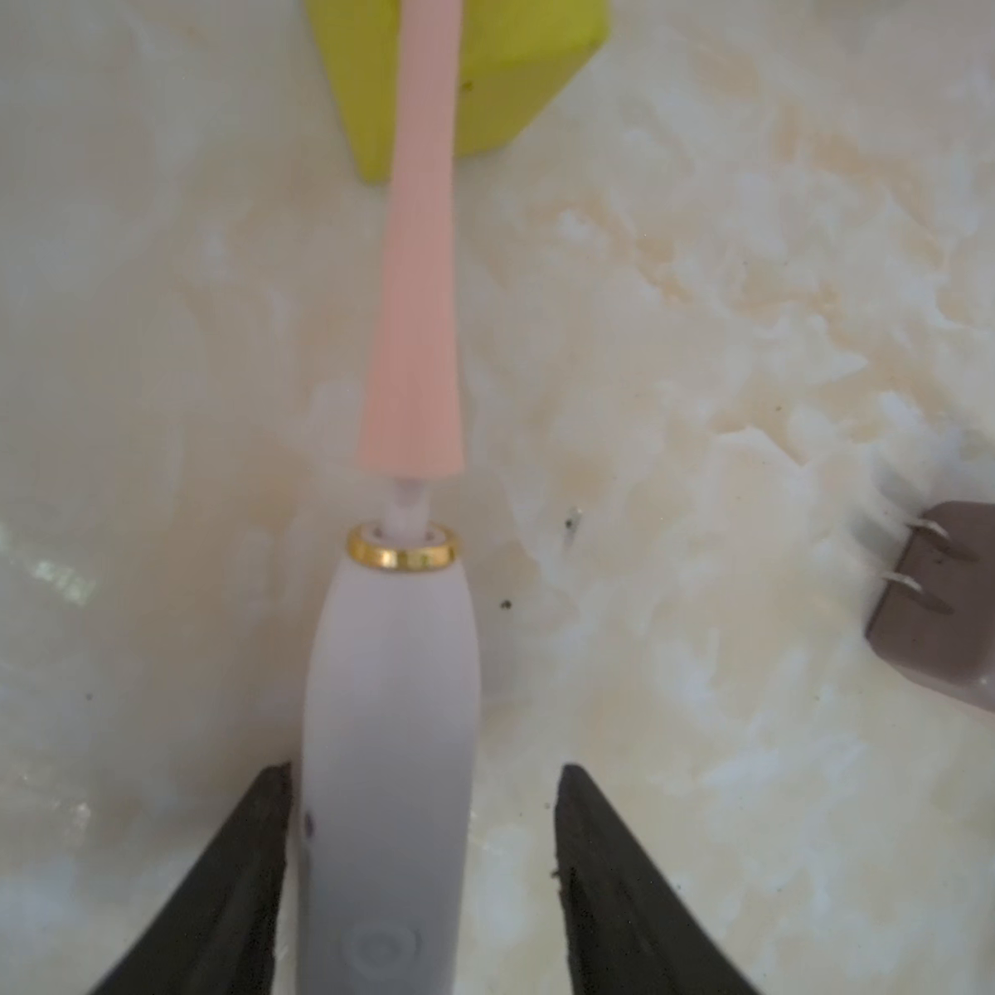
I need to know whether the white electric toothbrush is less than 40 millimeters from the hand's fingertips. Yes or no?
yes
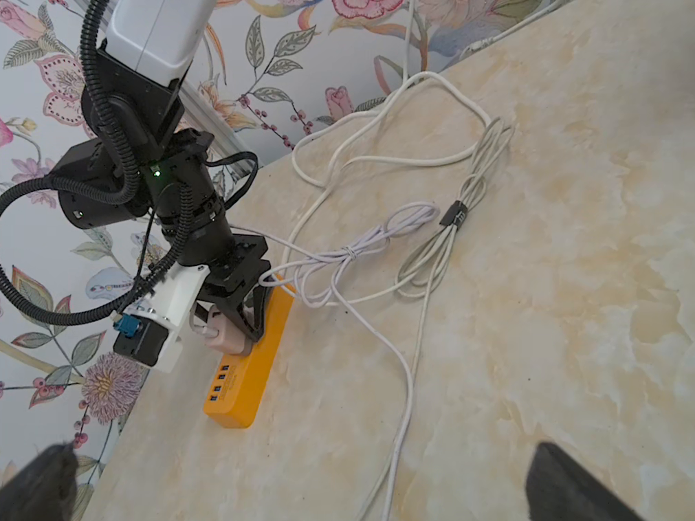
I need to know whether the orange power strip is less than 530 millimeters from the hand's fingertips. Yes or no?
yes
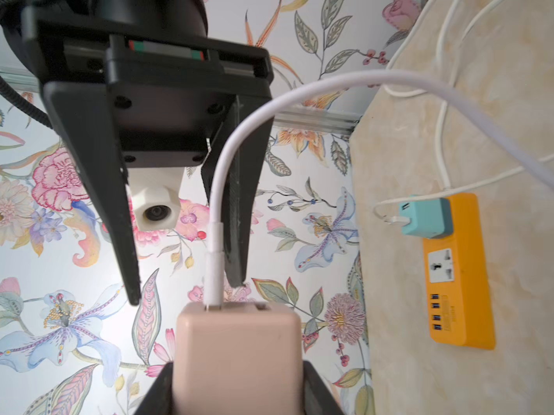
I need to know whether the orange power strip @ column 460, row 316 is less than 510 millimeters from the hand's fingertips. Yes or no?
yes
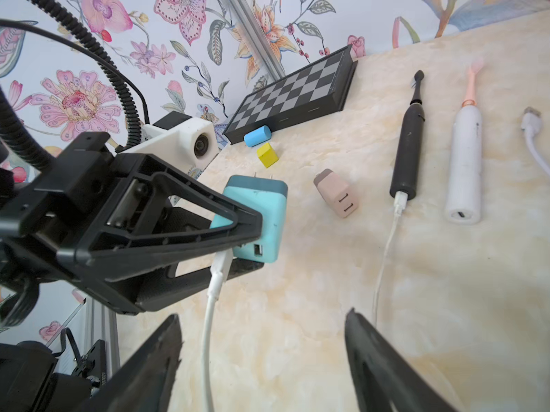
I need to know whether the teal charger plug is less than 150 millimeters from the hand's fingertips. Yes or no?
yes
